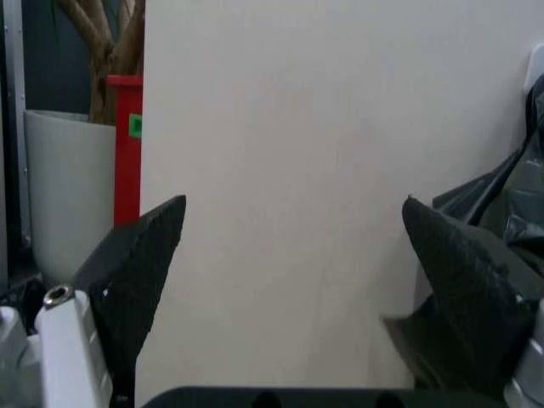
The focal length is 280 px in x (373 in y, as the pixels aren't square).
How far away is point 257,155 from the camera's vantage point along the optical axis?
0.461m

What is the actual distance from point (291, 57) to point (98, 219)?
0.633m

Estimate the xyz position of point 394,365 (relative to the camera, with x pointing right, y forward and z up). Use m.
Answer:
(0.203, 0.455, -0.198)

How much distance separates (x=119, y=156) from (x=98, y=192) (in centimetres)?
14.4

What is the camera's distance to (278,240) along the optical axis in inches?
18.51

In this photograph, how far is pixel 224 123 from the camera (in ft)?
1.527

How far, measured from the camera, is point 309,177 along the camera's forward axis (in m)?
0.449

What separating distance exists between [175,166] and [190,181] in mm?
35

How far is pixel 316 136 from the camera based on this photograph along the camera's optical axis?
44.0 cm

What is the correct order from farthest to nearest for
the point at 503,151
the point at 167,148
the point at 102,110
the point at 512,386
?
the point at 102,110, the point at 167,148, the point at 503,151, the point at 512,386

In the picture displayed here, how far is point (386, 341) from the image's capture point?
0.453 m

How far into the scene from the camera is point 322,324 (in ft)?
1.545

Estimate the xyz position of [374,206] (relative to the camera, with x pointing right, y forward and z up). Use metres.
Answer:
(0.162, 0.435, 0.000)

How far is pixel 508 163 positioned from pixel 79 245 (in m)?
0.935

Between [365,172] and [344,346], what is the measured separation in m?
0.221

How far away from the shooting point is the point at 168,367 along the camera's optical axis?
538mm

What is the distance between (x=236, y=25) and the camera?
443mm

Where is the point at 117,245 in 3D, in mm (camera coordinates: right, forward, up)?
(-49, 88, -9)

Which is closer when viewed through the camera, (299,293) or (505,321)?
(505,321)

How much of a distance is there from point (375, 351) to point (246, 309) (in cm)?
22.5

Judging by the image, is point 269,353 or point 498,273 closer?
point 498,273

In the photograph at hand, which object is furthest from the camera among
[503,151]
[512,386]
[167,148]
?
[167,148]
